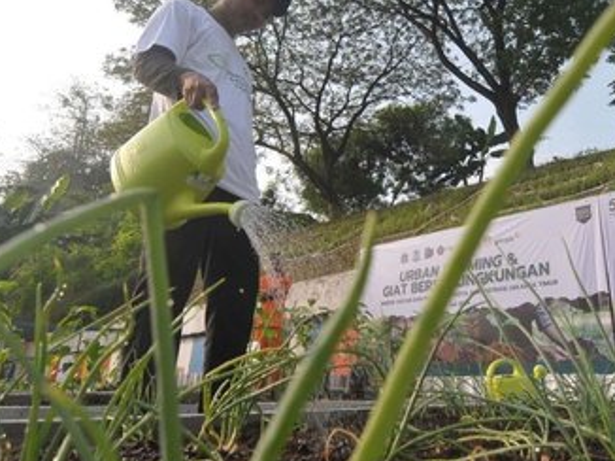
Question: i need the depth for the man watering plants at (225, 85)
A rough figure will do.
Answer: About 401 centimetres.

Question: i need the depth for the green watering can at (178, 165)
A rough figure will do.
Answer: About 280 centimetres.

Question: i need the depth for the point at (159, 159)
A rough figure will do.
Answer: About 281 centimetres.

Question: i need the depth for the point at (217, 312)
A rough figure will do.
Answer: About 376 centimetres.

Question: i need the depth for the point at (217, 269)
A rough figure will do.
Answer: About 377 centimetres.

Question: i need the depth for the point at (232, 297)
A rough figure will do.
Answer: About 379 centimetres.

